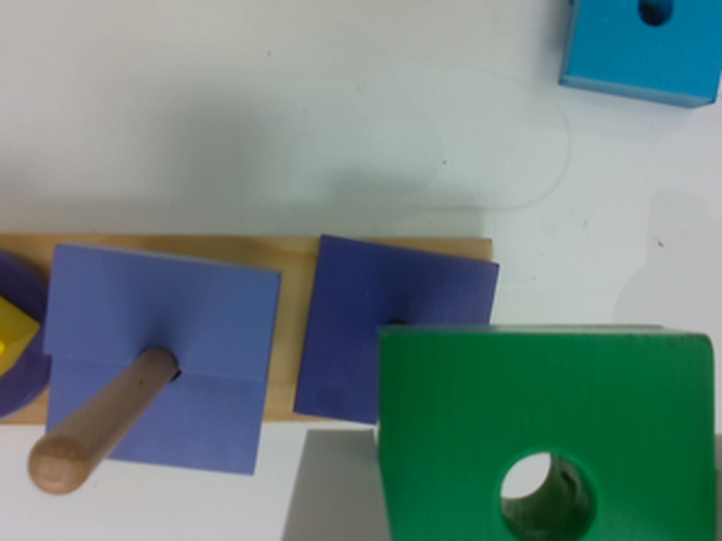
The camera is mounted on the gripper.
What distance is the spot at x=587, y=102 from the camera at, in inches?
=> 13.0 in
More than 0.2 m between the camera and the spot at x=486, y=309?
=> yes
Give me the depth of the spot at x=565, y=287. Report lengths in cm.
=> 33.7 cm
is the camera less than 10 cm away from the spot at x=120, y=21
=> no
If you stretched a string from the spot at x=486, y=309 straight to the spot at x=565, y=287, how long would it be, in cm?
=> 6.0 cm
